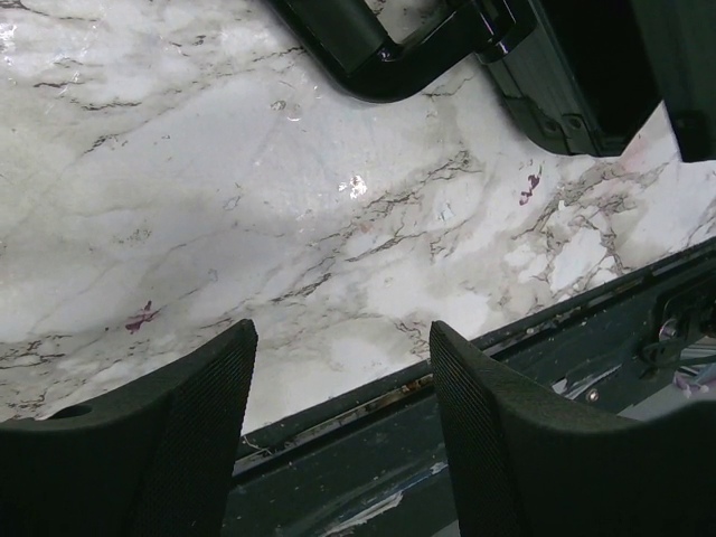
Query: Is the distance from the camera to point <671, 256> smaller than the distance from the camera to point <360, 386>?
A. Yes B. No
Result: B.
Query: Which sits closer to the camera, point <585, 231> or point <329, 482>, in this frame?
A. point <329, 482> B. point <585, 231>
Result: A.
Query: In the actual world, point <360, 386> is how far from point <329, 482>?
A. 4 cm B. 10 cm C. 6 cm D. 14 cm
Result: C.
